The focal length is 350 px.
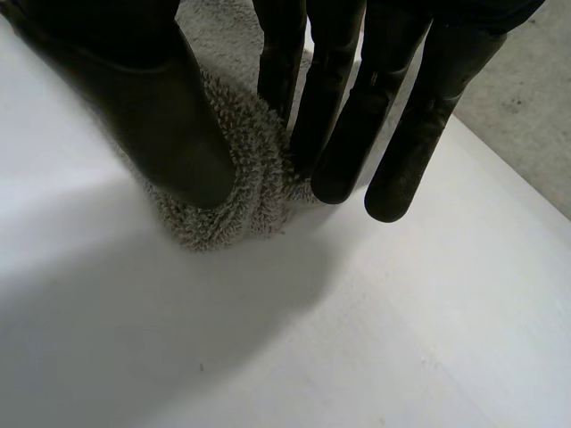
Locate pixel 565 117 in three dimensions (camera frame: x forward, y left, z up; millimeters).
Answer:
(535, -434, 144)

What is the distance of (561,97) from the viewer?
53.1cm

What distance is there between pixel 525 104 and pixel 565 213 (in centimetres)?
18.8

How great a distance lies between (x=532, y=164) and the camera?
0.574 m

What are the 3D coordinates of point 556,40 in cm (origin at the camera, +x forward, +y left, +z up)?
(51.9, -40.8, 25.4)

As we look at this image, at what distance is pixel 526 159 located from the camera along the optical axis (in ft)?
1.892

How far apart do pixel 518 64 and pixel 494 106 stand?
0.068 meters

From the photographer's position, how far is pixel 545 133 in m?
0.554

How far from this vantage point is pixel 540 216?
0.453 m

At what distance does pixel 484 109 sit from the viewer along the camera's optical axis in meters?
0.595

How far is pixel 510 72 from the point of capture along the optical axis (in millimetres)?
561

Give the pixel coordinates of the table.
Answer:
[401, 339]

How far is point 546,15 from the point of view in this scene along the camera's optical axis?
0.519m

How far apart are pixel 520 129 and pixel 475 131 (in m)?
0.067
